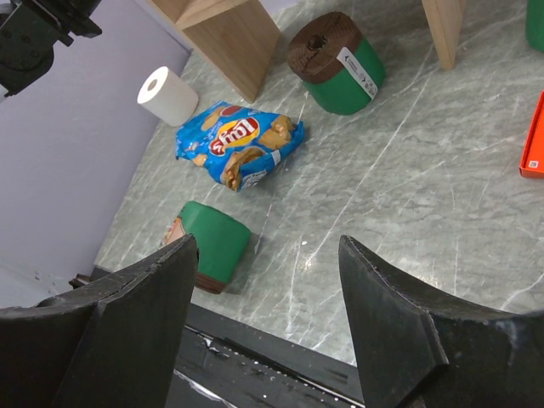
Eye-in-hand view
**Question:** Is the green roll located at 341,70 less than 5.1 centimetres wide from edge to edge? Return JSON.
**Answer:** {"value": false}

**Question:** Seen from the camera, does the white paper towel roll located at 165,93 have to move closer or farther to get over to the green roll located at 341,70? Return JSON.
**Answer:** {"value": "closer"}

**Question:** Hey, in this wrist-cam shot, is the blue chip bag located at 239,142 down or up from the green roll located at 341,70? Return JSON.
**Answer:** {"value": "down"}

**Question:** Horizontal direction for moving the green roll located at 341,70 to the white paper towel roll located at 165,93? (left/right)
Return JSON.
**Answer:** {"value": "left"}

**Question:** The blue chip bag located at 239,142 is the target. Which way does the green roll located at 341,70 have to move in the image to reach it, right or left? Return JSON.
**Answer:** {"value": "left"}

